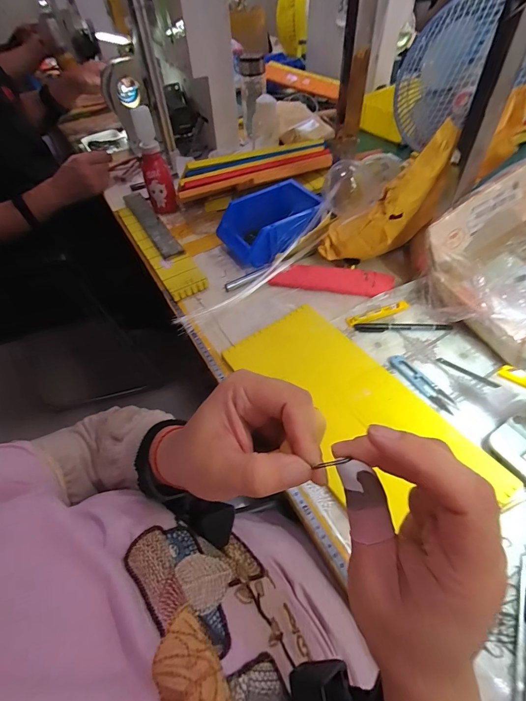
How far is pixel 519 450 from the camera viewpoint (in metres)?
0.372

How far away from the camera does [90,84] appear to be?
1043mm

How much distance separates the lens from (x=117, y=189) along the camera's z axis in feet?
2.877

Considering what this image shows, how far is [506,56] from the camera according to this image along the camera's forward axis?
1.060ft

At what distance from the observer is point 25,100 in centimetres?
108.5

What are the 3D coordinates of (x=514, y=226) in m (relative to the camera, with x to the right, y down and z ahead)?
(0.345, -0.170, 0.470)

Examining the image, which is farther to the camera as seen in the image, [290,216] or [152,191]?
[152,191]

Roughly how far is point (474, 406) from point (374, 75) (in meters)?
1.092

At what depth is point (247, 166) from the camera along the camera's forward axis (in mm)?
750

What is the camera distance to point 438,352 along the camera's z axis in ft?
1.580

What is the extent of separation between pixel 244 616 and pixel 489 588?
17.2 cm

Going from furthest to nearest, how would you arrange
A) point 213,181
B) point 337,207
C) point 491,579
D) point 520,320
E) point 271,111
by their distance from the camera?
point 271,111
point 213,181
point 337,207
point 520,320
point 491,579

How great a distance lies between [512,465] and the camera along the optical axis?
370 millimetres

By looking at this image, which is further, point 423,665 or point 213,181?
point 213,181

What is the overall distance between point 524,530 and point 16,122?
4.300ft

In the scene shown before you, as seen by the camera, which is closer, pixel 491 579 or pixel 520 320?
pixel 491 579

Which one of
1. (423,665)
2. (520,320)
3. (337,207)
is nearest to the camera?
(423,665)

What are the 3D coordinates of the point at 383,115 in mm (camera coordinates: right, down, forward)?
(336, -654, 953)

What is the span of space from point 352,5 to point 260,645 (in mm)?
680

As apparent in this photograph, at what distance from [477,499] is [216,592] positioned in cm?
19.0

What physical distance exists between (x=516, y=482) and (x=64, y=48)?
84.39 inches

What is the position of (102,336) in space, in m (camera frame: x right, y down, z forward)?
(-0.613, -0.052, 1.309)

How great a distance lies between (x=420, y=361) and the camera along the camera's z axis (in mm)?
476
